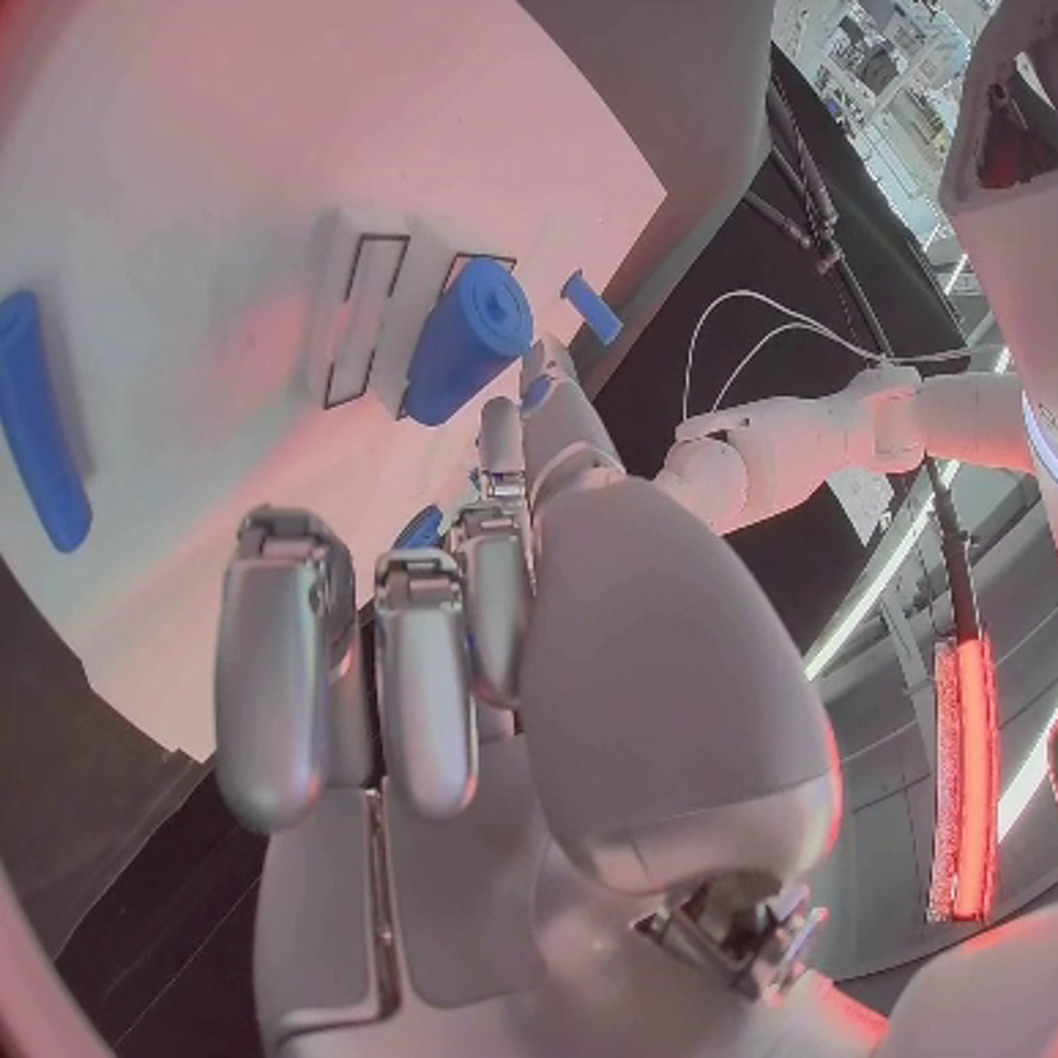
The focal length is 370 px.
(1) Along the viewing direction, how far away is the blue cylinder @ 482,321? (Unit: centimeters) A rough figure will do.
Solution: ~12 cm
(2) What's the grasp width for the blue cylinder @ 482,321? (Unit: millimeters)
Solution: ~30 mm
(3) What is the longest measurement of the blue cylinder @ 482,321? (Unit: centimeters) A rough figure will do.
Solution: ~6 cm
